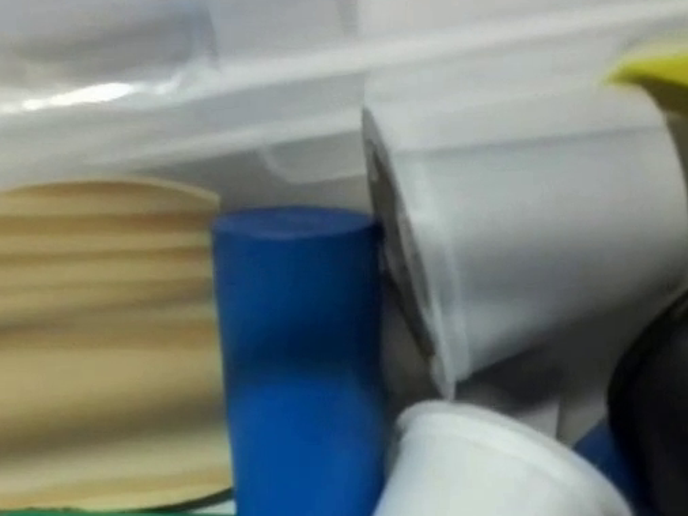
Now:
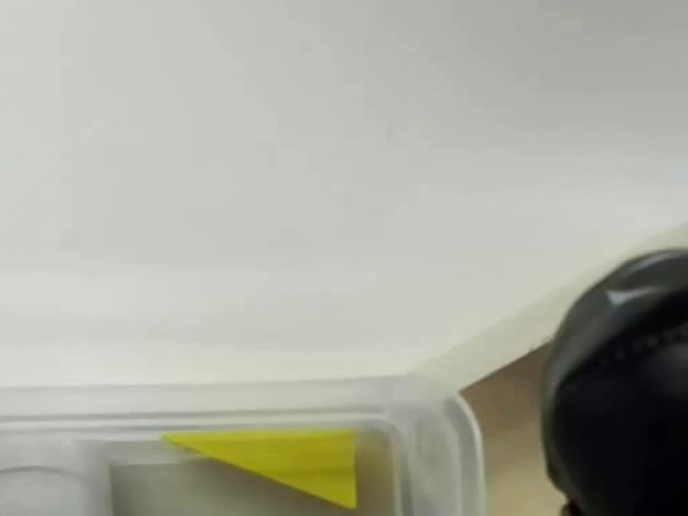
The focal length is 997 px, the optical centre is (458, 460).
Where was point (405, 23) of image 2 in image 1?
out of view
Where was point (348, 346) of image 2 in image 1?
out of view
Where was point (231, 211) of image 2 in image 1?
out of view
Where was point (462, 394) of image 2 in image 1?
out of view
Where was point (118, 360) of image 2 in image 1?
out of view
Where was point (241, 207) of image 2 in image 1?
out of view
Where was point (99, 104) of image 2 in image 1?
out of view
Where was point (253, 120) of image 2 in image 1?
out of view
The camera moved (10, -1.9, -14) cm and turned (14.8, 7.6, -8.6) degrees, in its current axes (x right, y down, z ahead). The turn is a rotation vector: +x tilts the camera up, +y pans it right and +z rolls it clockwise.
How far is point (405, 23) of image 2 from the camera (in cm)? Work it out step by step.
Match in image 1: out of view, so can't triangulate
Estimated depth ≈ 33.2 cm
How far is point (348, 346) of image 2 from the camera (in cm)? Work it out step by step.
Match in image 1: out of view, so can't triangulate
Estimated depth ≈ 34.4 cm
